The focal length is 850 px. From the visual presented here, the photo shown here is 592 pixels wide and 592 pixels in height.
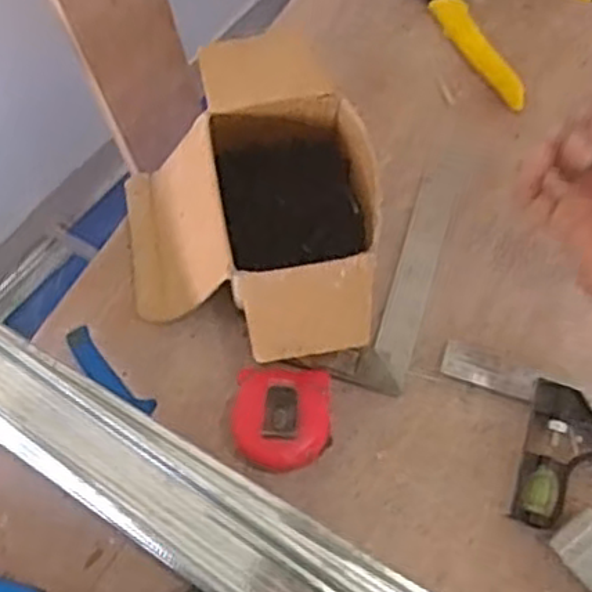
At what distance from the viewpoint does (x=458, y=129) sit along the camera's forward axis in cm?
64.3

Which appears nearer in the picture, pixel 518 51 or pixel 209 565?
pixel 209 565

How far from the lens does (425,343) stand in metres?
0.59

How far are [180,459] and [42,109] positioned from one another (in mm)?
682

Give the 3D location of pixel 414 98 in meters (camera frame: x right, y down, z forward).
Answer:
(0.091, -0.151, 0.652)

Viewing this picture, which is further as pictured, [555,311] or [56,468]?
[555,311]

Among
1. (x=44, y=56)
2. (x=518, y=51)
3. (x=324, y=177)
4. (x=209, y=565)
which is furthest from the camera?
(x=44, y=56)

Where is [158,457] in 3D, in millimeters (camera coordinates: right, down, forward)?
(-81, 95, 500)

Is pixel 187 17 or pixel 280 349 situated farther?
pixel 187 17

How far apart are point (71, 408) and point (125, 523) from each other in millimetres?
75

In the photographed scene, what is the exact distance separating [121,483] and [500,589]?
243 millimetres

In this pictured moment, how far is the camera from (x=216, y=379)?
1.891 feet

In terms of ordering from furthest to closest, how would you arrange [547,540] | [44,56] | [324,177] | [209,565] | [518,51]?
[44,56] > [518,51] > [324,177] > [547,540] > [209,565]

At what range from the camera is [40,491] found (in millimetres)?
538

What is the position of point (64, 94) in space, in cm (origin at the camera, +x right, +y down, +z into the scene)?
(-29.2, -25.4, 105.1)

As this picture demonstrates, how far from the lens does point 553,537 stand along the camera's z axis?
0.53m

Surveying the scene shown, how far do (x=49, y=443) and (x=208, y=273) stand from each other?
5.55 inches

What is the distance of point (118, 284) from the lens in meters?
0.59

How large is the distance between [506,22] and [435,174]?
15.2 centimetres

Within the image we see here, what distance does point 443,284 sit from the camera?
0.60m

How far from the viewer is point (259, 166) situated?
58.5 centimetres

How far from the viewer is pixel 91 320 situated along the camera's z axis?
1.906 feet

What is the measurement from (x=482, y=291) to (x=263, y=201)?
0.17 meters
